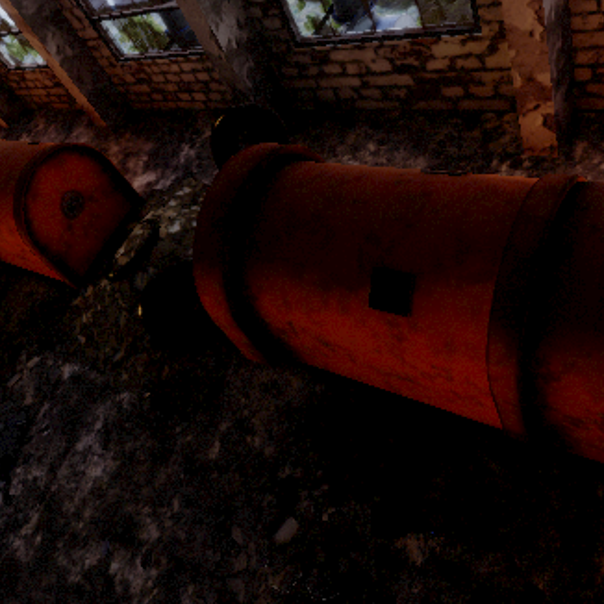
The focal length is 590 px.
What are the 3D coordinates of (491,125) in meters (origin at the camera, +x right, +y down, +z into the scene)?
(2.62, -2.54, 8.85)

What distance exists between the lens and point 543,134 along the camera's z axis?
7901 millimetres

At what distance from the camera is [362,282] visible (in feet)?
18.9

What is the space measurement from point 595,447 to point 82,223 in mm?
8186

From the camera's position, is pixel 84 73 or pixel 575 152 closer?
pixel 575 152

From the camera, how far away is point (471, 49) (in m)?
8.17

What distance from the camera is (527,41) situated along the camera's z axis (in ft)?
22.5

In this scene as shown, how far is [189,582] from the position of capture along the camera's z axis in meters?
6.74

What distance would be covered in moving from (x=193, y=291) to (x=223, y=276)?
270 centimetres

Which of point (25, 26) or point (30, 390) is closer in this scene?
point (30, 390)

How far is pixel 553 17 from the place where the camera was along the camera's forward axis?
6.76 m

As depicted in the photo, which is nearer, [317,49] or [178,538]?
[178,538]

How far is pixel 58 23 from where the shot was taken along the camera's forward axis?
1102 centimetres

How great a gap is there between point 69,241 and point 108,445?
3.78 meters

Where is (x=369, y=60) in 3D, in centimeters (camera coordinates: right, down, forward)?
(96, -366, 901)

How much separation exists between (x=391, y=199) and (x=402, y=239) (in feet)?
1.61

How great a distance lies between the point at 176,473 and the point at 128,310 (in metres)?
2.65

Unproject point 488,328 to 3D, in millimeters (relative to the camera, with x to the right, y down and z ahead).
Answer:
(1468, 199, 5185)

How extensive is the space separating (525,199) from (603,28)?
3.42 meters

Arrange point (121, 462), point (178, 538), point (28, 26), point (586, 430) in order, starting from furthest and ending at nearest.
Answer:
point (28, 26)
point (121, 462)
point (178, 538)
point (586, 430)

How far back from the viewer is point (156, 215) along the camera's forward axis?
9.86 meters

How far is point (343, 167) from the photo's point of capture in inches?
258

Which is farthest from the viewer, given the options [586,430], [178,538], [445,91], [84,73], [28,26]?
[84,73]
